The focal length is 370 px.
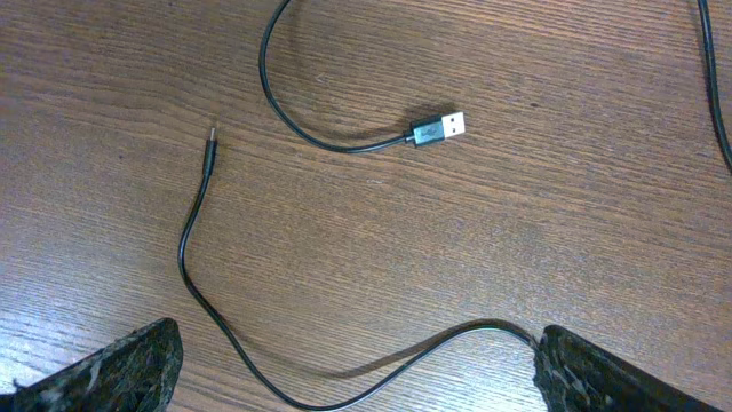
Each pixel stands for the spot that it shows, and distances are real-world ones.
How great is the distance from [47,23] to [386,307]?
0.28 m

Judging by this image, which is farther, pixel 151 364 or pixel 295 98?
pixel 295 98

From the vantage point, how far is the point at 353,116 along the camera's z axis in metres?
0.22

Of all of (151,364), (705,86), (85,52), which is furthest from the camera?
(85,52)

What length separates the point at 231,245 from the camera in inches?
8.80

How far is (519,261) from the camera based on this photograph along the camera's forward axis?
21.2 centimetres

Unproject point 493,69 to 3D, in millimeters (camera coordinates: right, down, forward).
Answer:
(75, -79, 213)

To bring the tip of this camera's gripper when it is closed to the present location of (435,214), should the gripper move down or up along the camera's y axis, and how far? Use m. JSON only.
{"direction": "up", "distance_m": 0.030}

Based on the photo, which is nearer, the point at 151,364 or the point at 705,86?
the point at 151,364

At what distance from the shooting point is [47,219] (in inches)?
9.12

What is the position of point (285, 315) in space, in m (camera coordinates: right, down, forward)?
(-0.046, 0.065, 0.222)

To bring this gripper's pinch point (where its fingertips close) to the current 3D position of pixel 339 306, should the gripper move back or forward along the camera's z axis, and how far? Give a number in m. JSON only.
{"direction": "forward", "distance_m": 0.124}

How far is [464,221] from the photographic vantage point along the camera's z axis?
0.21m

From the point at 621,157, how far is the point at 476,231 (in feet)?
0.30

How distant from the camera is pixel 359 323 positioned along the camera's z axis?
8.60 inches

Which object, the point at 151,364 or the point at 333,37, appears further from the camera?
the point at 333,37

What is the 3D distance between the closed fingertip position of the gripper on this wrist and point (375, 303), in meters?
0.12

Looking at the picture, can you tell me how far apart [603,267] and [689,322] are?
0.182ft

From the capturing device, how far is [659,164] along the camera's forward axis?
0.21 meters

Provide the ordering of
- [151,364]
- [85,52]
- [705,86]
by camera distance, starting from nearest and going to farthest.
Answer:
[151,364] < [705,86] < [85,52]

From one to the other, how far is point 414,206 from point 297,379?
0.12 meters

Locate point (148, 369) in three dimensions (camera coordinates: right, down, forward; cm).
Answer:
(-4.7, 3.6, 8.0)

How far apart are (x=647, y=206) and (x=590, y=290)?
57 millimetres

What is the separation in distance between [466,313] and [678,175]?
0.466 feet

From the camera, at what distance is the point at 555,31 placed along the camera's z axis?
21.0 centimetres

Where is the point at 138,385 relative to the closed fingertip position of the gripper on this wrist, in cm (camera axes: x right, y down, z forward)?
(-4.7, 0.3, -1.8)

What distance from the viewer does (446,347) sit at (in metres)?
0.21
